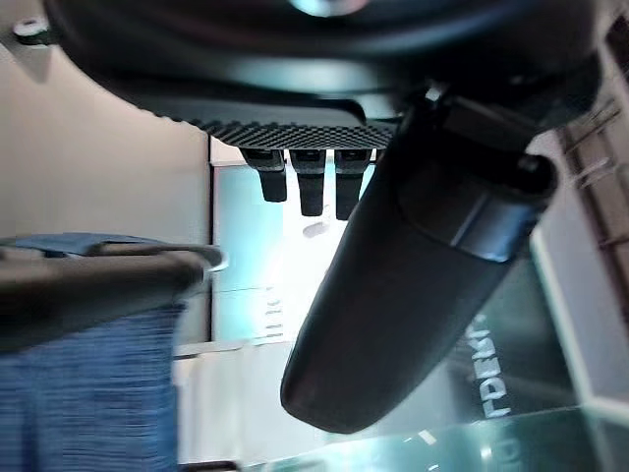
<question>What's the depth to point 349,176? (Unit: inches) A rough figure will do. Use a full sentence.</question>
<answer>In this image, the depth of point 349,176 is roughly 5 in.</answer>
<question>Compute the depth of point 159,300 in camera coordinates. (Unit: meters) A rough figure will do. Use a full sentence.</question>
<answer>Point 159,300 appears at a camera distance of 0.10 m.</answer>
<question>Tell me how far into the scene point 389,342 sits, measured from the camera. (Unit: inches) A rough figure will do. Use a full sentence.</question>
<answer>Looking through the camera, point 389,342 is about 3 in away.</answer>
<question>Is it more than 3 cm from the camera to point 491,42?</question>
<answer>Yes</answer>
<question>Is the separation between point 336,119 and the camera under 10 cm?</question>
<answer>Yes</answer>
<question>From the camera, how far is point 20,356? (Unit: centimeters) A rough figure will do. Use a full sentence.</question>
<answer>Seen from the camera, point 20,356 lies at a depth of 23 cm.</answer>
